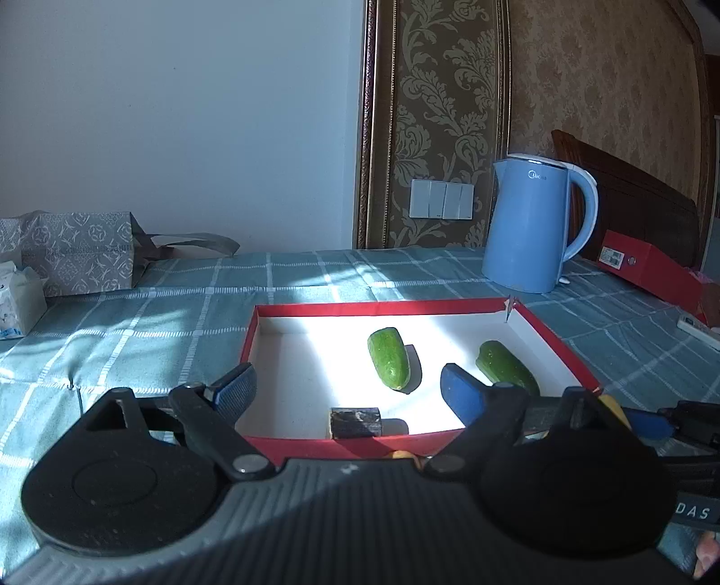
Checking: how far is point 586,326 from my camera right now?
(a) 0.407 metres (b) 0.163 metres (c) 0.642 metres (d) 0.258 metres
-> a
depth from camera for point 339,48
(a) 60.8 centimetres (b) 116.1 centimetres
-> a
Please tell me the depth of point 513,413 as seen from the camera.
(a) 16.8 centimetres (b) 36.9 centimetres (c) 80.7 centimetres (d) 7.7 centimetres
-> d
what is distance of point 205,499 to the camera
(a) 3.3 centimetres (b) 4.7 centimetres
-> b
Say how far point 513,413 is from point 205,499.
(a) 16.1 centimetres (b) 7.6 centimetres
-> b
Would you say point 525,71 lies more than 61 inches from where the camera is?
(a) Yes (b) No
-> b
